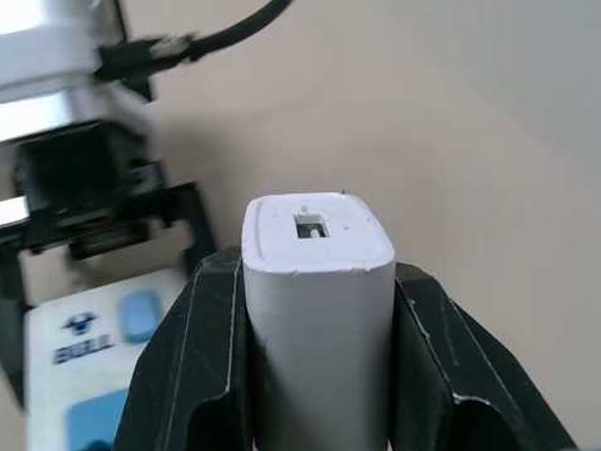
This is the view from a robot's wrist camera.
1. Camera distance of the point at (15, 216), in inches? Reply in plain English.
From the lens, the point at (15, 216) is about 7.2 in away.
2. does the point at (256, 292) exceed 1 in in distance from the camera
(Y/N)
Y.
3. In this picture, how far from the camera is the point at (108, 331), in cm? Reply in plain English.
In camera coordinates, the point at (108, 331) has a depth of 17.6 cm.
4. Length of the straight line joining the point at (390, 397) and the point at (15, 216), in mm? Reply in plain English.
Going straight from the point at (390, 397) to the point at (15, 216) covers 165 mm.
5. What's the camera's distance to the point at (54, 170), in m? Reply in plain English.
The distance from the camera to the point at (54, 170) is 0.179 m.
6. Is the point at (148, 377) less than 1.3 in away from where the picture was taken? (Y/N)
N.
